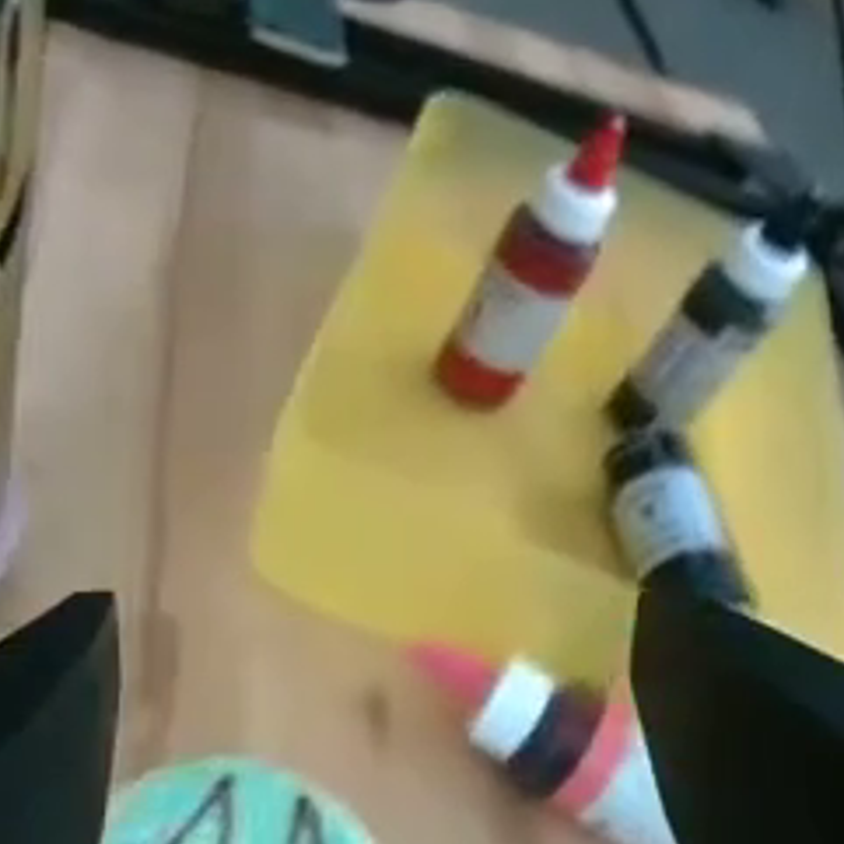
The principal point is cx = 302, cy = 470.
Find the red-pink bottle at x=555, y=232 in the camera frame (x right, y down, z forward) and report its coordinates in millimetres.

(92, -78, 401)

